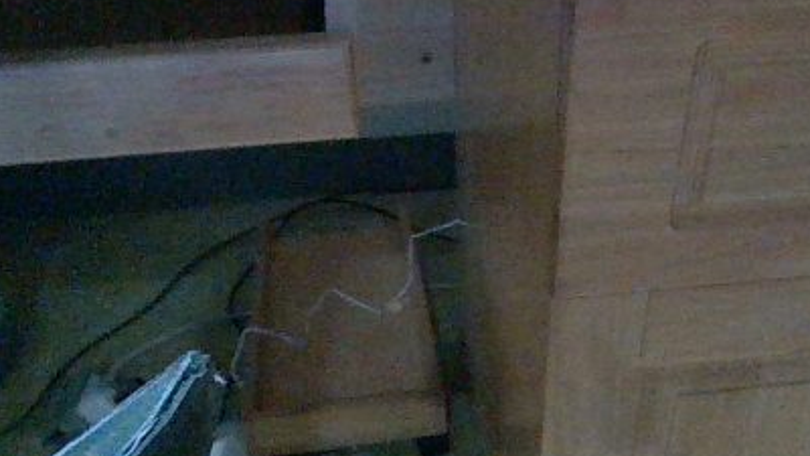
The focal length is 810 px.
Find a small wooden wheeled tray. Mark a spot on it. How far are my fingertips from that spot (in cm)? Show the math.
Where the fingertips would meet: at (533, 385), depth ≈ 10.0 cm
Small wooden wheeled tray: at (355, 377), depth ≈ 96.1 cm
Ahead = object depth − fingertip depth = 96.1 − 10.0 = 86.1 cm
Right of the fingertips ≈ -14.5 cm
Down from the fingertips ≈ 18.4 cm
Total distance = √(ahead² + right² + down²) = √(86.1² + (-14.5)² + 18.4²) = 89.2 cm
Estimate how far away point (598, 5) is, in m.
0.364
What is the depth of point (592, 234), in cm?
43.9
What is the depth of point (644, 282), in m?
0.463
